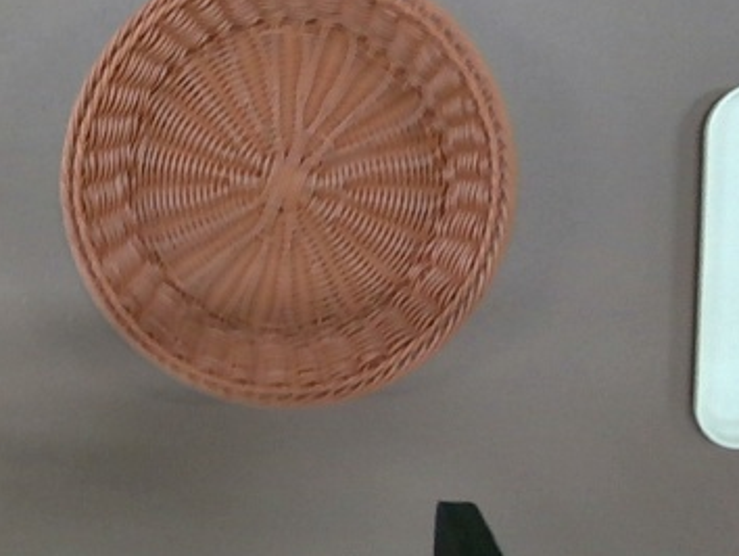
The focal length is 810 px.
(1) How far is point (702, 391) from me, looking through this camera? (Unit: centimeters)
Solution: Point (702, 391) sits about 63.7 cm away.
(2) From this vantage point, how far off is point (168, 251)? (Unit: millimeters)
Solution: I'd say 561 mm.
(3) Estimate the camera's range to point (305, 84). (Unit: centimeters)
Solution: 54.7 cm, roughly.
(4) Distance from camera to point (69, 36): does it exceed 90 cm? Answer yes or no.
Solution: no
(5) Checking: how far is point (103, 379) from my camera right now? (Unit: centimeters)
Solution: It's roughly 58.4 cm from the lens.
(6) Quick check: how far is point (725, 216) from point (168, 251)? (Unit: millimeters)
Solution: roughly 399 mm
